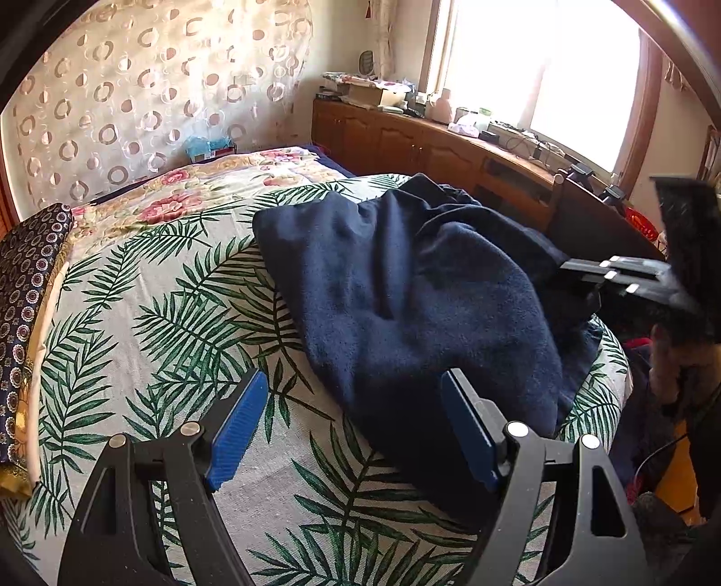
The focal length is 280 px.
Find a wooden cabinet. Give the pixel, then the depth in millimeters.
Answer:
[428, 144], 1247 millimeters

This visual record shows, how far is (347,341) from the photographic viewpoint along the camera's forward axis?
0.551ft

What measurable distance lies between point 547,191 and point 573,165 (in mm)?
311

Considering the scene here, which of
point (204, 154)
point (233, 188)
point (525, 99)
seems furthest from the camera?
point (204, 154)

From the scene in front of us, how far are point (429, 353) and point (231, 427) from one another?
0.113 meters

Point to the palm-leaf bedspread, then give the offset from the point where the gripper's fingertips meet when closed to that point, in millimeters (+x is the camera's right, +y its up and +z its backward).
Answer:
(157, 324), offset (-150, 18, -44)

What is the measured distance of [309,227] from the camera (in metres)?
0.216

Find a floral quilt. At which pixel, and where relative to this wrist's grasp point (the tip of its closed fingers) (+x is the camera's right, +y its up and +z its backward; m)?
(216, 185), offset (-0.558, 0.511, -0.825)

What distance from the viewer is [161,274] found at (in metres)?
0.210

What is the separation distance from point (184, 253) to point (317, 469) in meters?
0.228

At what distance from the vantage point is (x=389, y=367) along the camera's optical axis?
15.4 cm

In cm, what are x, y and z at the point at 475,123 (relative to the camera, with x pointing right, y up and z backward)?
(66.6, 98.3, -118.2)

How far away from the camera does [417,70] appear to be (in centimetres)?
138.9

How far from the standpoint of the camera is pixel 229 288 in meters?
0.211

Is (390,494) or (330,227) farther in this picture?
(330,227)

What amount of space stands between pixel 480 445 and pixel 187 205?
1.061 metres

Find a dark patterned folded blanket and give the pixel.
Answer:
(27, 288)

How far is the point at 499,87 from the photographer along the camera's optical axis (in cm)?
112.9

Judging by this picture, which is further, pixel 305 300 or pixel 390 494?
pixel 305 300

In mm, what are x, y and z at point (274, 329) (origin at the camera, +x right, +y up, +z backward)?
(-56, -19, -190)

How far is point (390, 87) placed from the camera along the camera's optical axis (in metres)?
1.354

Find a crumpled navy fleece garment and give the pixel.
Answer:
[405, 288]
